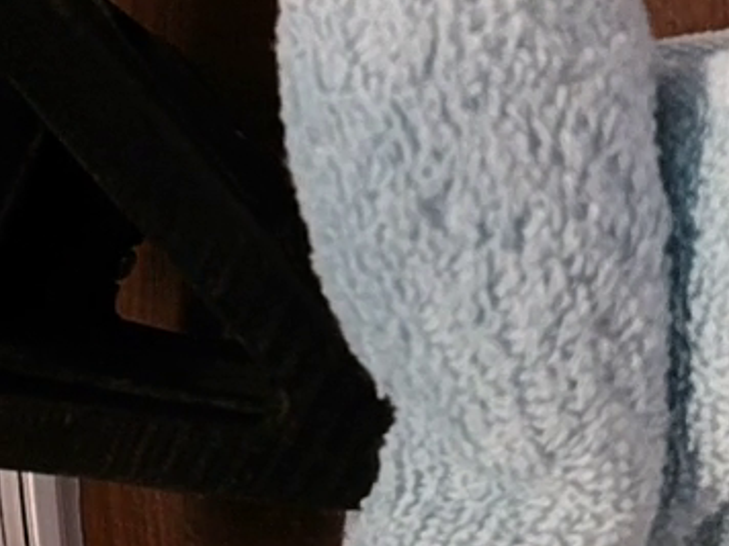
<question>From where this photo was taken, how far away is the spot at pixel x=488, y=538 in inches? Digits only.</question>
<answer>2.4</answer>
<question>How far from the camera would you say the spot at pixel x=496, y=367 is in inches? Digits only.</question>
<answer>2.4</answer>
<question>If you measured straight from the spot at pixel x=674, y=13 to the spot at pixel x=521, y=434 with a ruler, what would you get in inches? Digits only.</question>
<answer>2.5</answer>
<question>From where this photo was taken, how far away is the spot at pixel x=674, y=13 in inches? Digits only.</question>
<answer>3.4</answer>
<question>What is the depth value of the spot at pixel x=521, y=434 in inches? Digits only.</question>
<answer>2.4</answer>
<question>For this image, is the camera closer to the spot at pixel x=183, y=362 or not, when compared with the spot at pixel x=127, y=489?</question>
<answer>Yes</answer>
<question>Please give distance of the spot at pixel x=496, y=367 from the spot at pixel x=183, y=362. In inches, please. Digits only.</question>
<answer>1.6</answer>
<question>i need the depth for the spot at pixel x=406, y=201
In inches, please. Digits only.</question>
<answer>2.4</answer>
